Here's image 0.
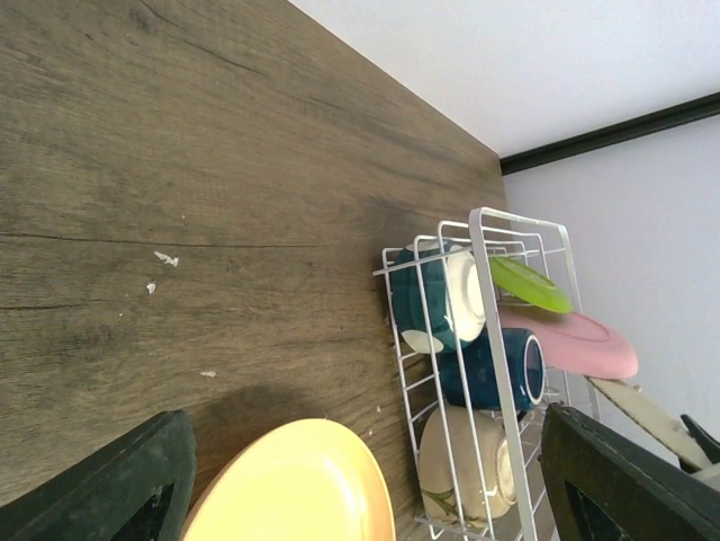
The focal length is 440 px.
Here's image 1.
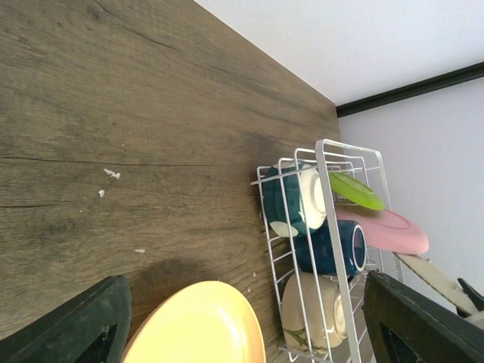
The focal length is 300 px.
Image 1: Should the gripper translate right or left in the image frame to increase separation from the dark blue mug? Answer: Left
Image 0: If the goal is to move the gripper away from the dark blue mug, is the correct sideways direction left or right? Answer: Left
